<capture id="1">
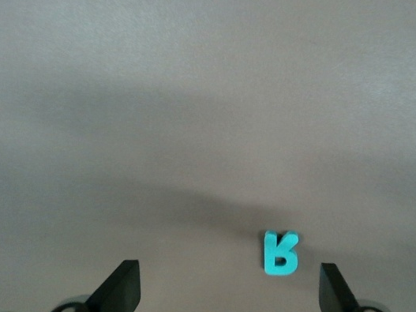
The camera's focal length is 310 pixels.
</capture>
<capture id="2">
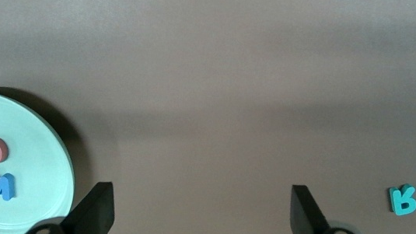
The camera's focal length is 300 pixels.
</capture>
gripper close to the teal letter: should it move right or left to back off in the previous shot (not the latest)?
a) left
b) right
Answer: a
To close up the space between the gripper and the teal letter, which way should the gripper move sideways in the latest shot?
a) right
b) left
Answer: a
